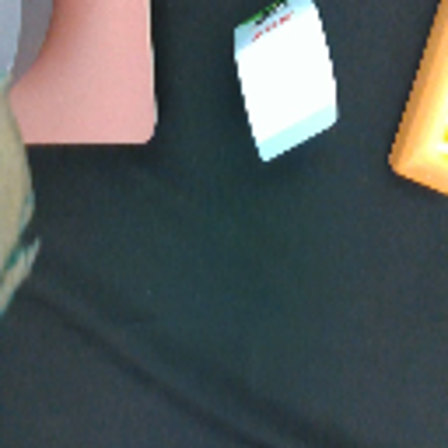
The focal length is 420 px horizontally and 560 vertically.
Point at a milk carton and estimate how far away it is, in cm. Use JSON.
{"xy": [285, 82], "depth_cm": 24.5}
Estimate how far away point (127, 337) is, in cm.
36.1
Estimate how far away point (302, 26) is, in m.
0.246
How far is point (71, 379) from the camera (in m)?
0.373
